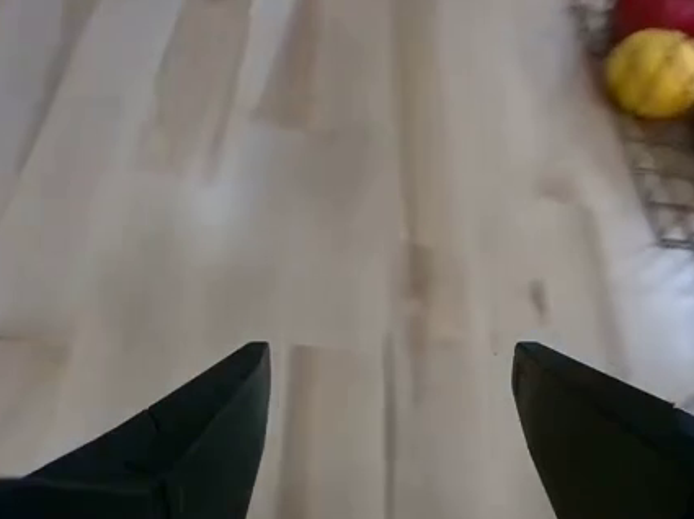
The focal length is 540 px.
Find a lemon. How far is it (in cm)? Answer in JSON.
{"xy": [657, 66], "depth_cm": 34.9}
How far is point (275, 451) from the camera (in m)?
0.21
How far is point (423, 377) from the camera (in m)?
0.24
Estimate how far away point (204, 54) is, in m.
0.31
